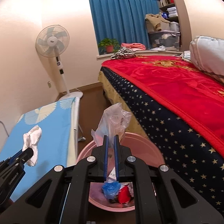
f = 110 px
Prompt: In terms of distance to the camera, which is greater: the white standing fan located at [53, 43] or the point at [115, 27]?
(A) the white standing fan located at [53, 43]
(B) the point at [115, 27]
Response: (B)

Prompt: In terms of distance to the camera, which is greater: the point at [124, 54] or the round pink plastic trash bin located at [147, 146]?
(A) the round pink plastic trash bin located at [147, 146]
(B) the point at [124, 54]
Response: (B)

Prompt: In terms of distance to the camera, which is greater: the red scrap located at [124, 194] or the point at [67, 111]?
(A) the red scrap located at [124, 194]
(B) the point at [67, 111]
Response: (B)

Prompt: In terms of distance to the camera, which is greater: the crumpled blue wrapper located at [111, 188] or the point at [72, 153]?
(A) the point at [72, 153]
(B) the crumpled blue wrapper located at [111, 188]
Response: (B)

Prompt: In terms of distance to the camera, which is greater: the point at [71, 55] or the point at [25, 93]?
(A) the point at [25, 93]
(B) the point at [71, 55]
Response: (B)

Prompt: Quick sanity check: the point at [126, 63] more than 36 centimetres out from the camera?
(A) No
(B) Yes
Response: (B)

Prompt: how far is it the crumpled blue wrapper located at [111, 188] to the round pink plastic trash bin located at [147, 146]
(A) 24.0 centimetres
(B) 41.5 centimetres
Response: (A)

